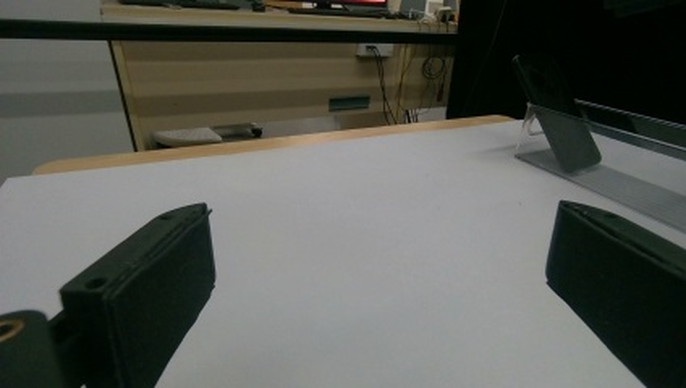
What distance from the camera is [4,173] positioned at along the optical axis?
3.825 feet

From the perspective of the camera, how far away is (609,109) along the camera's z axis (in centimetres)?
44.9

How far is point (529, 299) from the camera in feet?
0.78

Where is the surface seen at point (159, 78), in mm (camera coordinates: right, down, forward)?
(-671, -423, 1271)

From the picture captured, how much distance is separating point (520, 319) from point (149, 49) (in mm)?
1395

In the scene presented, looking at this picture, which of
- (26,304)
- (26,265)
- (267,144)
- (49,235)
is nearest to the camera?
(26,304)

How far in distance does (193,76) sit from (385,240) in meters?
1.28

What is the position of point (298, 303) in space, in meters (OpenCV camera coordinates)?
(-0.029, 0.070, 0.224)

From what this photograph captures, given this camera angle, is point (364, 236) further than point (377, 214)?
No

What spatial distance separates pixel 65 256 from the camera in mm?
251

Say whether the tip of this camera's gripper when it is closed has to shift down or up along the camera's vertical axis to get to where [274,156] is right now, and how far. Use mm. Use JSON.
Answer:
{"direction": "up", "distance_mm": 55}

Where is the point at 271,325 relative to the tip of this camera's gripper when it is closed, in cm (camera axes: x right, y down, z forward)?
(-5.2, 7.0, 9.3)

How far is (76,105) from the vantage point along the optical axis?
1172 mm

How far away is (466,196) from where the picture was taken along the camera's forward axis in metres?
0.37

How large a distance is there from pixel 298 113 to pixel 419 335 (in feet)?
4.81

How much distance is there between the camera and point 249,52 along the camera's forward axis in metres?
1.36

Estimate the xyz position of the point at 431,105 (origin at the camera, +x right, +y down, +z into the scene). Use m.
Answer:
(0.468, -0.473, 1.874)

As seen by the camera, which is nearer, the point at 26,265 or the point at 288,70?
the point at 26,265

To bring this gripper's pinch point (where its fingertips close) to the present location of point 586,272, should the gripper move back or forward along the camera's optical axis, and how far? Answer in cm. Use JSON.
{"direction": "back", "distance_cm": 3.6}

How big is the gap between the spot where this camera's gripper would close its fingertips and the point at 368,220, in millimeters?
204

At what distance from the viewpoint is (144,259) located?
0.07m

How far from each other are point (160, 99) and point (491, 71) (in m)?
1.26

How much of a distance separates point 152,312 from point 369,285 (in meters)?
0.19

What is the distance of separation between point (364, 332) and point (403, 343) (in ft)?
0.08

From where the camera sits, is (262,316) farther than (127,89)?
No

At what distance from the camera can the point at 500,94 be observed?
134.1 cm

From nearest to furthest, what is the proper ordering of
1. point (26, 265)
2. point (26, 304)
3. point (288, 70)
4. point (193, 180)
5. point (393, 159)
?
point (26, 304)
point (26, 265)
point (193, 180)
point (393, 159)
point (288, 70)
